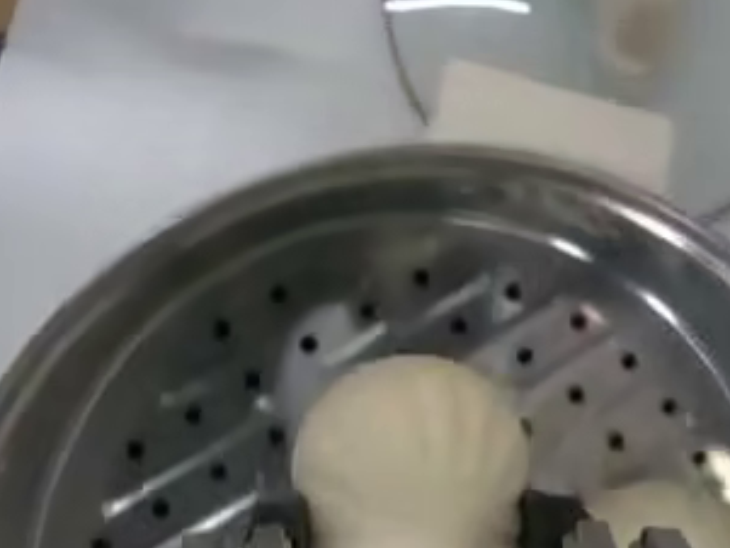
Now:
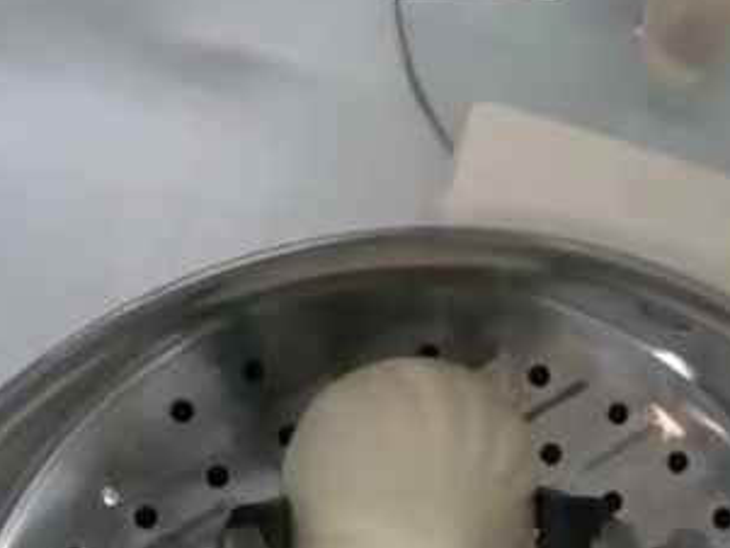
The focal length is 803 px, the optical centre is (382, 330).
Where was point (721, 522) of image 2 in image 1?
[668, 409]
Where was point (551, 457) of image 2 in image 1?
[524, 358]
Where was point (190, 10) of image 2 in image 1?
[209, 24]
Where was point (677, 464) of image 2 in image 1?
[629, 363]
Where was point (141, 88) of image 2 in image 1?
[168, 91]
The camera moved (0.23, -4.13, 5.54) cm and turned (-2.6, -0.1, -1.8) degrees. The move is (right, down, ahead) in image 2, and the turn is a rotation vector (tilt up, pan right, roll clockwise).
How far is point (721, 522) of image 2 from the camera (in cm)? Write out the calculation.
In image 1: (668, 409)
Lens distortion: small
Corrected for the turn = (668, 409) rotated by (2.6, 0.1, 1.8) degrees = (666, 381)
Disparity in y = 381 - 522 = -141 px
Pixels from centre = 381 - 330 = 51 px
Depth = (focal length * move down - pixels from centre * move ahead) / disparity = (803 * (-4.13) - 51 * 5.54) / (-141) = (-3316.39 - 282.54) / (-141) = -3598.93 / (-141) = 25.5 cm
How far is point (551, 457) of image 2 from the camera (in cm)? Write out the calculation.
In image 1: (524, 358)
Lens distortion: small
Corrected for the turn = (524, 358) rotated by (2.6, 0.1, 1.8) degrees = (525, 326)
Disparity in y = 326 - 457 = -131 px
Pixels from centre = 326 - 330 = -4 px
Depth = (focal length * move down - pixels from centre * move ahead) / disparity = (803 * (-4.13) - (-4) * 5.54) / (-131) = (-3316.39 - (-22.16)) / (-131) = -3294.23 / (-131) = 25.1 cm
